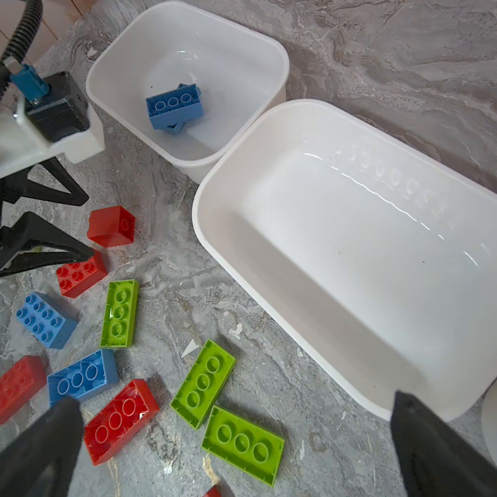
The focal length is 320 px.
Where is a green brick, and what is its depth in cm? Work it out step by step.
Pixel: (210, 372)
Edges: (187, 376), (218, 393)
Apparent span = sqrt((218 - 187)^2 + (393 - 376)^2) = 35 px
True span: about 3.2 cm
Depth = focal length * true span / apparent span = 320 * 3.2 / 35 = 29.3 cm
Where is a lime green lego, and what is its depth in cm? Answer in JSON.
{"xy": [118, 328], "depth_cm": 33.5}
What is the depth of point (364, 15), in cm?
40.1
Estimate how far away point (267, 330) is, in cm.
29.9
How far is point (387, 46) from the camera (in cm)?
37.5
